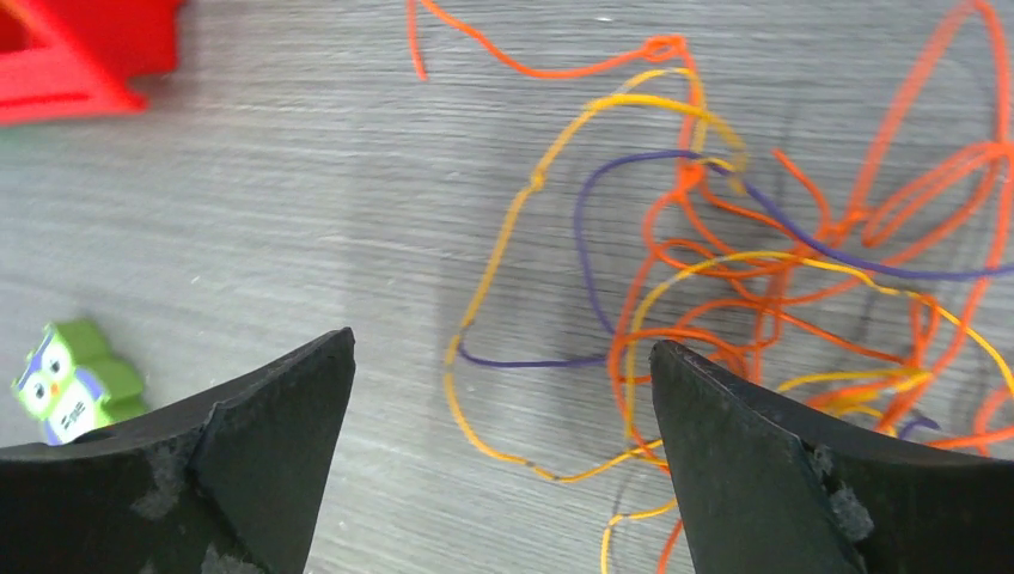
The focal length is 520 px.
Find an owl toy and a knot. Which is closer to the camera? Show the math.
Owl toy: at (79, 389), depth: about 24.7 cm
Knot: at (664, 47), depth: about 17.0 cm
Comparison: 17.0 < 24.7
Closer to the camera: knot
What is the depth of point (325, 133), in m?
0.214
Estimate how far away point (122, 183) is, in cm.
25.4
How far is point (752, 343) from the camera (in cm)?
16.7
